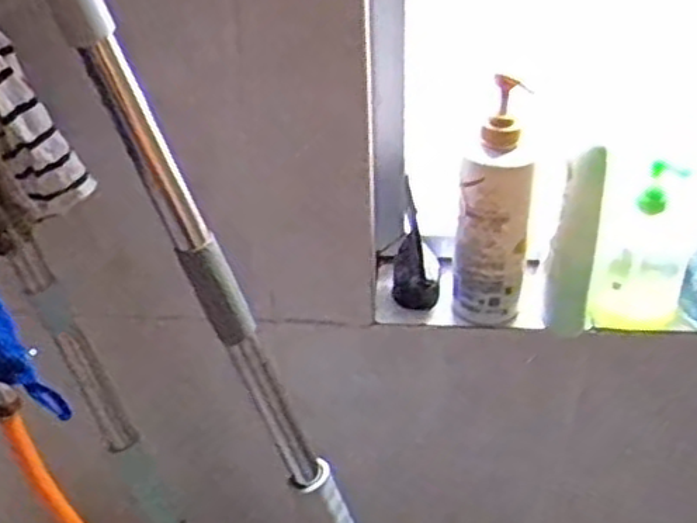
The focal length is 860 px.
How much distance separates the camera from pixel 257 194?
74.7 cm

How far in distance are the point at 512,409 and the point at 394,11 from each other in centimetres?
41.4

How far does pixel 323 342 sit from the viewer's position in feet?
2.728

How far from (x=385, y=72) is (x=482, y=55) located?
0.324ft

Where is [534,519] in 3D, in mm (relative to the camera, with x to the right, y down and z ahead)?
(208, 288, 950)

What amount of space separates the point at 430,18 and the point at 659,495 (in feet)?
1.896

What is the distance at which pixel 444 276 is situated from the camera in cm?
84.8

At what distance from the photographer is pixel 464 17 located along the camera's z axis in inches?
24.39

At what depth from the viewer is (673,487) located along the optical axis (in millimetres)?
906

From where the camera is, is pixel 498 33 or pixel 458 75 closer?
pixel 498 33

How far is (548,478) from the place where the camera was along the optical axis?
918 mm

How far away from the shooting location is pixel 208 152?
2.358 ft

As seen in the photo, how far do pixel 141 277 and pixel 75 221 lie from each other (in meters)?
0.078

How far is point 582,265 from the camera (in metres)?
0.817

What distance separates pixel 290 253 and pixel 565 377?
0.296 meters

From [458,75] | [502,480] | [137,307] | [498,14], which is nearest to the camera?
[498,14]

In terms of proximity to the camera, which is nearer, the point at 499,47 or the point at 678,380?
the point at 499,47

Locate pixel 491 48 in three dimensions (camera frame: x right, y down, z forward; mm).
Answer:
(106, -158, 632)

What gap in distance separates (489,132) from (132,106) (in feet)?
0.975

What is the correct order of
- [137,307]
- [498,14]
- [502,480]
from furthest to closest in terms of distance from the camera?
[502,480], [137,307], [498,14]

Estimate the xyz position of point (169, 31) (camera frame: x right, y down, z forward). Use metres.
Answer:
(-0.137, -0.176, 0.663)

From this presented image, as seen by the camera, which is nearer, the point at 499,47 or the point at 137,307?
the point at 499,47

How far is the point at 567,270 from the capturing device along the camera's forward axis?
32.11 inches
